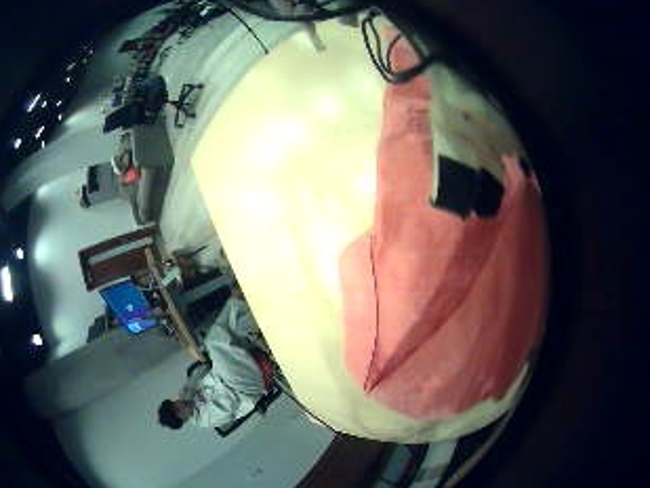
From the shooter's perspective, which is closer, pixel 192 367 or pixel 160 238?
pixel 192 367

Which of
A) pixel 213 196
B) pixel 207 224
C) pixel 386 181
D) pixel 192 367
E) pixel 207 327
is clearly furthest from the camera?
pixel 207 224

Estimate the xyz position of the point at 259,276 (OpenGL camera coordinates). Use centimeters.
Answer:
(-10.2, -5.2, -23.3)

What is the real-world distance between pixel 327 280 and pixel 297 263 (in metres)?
0.043

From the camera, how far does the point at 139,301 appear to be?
2.194ft

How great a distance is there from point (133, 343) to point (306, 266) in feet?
8.553

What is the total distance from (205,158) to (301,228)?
23.5 cm

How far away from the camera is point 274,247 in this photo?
20.6 cm

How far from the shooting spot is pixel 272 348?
27.4cm

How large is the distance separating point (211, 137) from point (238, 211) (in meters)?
0.150

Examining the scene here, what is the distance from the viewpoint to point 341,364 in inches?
8.16

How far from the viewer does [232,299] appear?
87.9 cm

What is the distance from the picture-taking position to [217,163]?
0.681ft

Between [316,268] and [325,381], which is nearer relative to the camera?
[316,268]

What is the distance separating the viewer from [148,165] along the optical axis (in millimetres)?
1139

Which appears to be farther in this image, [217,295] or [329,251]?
[217,295]

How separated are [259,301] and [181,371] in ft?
7.324

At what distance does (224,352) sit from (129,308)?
3.731 feet

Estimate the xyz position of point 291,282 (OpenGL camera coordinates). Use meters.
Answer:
(-0.045, -0.053, -0.209)

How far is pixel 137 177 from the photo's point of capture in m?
1.259

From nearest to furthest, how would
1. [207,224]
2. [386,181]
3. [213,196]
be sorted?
1. [386,181]
2. [213,196]
3. [207,224]

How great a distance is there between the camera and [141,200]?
1.462m

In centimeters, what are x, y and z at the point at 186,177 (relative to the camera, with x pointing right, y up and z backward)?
(-169.2, 97.8, -146.1)
